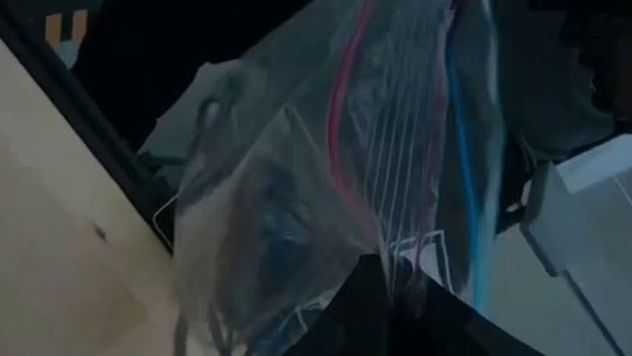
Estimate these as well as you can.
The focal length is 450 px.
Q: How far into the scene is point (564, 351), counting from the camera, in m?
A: In this image, the depth of point (564, 351) is roughly 1.868 m.
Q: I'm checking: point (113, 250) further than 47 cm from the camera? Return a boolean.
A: false
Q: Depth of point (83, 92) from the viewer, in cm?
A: The estimated depth of point (83, 92) from the camera is 28.1 cm.
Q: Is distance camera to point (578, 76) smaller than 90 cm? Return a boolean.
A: true
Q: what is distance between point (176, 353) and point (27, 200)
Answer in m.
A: A string stretched from point (176, 353) to point (27, 200) would measure 0.109 m.
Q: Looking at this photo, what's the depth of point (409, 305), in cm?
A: Point (409, 305) lies at roughly 8.0 cm from the camera.
